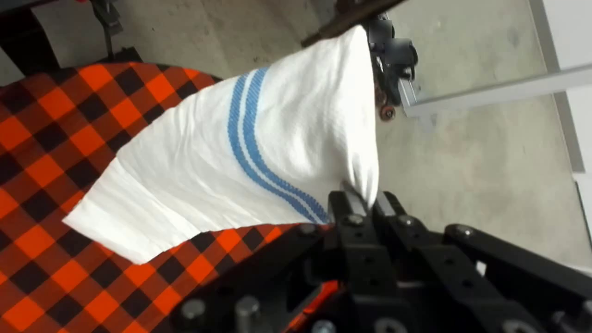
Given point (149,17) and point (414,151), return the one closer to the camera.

Point (149,17)

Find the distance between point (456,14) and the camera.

Roughly 7.3 feet

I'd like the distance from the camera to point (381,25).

Roughly 5.6 feet

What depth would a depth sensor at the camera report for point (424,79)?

Roughly 6.8 feet

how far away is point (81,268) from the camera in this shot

Roughly 1.9 feet

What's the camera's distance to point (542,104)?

Roughly 8.9 feet

